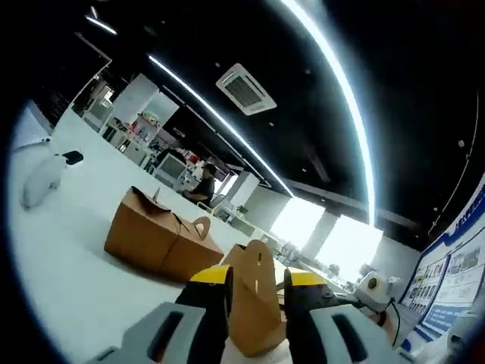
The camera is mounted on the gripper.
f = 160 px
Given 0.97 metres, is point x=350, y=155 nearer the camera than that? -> No
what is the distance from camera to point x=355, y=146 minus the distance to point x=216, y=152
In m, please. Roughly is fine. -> -2.3 metres
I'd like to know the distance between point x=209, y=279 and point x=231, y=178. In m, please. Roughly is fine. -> 4.5 metres
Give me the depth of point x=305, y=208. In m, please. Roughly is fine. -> 4.2 metres
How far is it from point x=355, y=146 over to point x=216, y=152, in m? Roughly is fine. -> 3.5 metres
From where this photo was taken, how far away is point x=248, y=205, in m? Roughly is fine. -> 4.8 metres
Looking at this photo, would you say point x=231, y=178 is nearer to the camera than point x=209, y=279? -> No
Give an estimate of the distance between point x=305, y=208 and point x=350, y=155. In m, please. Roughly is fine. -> 2.2 metres
